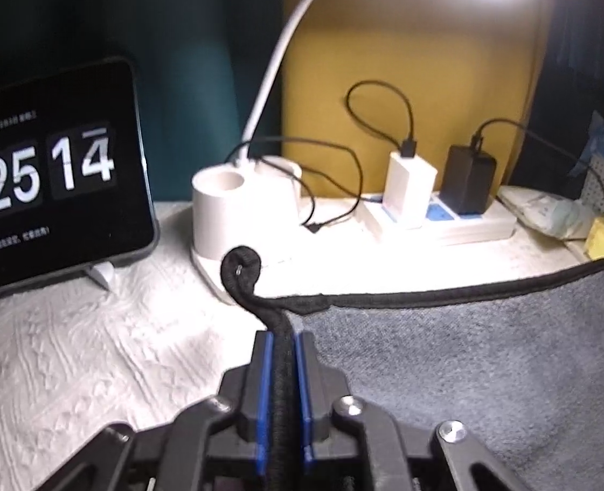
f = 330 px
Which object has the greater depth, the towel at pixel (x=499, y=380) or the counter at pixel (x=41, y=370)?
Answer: The counter.
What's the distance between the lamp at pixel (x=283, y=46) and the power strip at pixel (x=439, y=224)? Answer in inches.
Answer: Around 8.4 in.
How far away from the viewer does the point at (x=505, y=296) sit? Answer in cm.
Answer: Around 15.1 cm.
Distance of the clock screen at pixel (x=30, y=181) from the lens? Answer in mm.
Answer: Around 200 mm.
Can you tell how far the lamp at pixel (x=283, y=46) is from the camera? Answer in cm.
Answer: Around 20.2 cm.
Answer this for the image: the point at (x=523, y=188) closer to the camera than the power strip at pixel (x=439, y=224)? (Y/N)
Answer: N.
